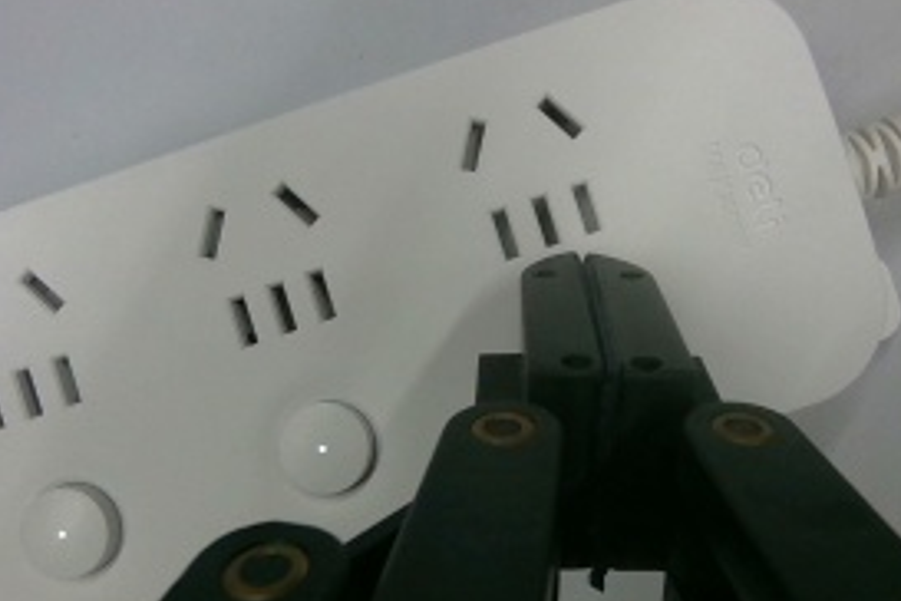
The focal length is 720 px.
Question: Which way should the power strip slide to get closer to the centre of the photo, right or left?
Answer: right

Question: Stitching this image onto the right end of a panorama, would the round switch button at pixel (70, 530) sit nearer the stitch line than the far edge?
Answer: yes

